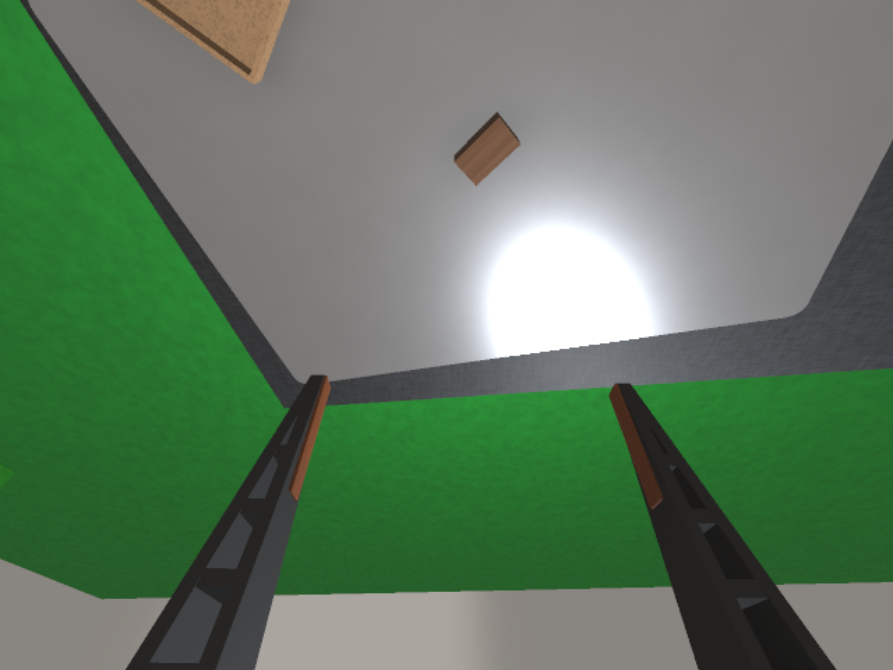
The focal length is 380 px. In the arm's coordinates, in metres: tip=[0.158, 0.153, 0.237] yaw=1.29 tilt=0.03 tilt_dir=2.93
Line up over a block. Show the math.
Block: pixel (486, 150)
Spot straight below the gripper: (459, 145)
Error right in the image ≈ 0.021 m
Error up in the image ≈ 0.003 m
Image right, in the arm's axes = (cos(yaw), sin(yaw)) = (cos(1.29), sin(1.29)) = (0.277, 0.961)
Image up, in the arm's axes = (-sin(yaw), cos(yaw)) = (-0.961, 0.277)
Move = error right × image right + error up × image up = 0.021 × (0.277, 0.961) + 0.003 × (-0.961, 0.277) = (0.003, 0.021) m
New position = tip + move = (0.158, 0.153) + (0.003, 0.021) = (0.161, 0.174) m
Distance to move = √(0.003² + 0.021²) = 0.021 m
Lined up already (within 0.02 m)? 0.021 ≥ 0.02, so no
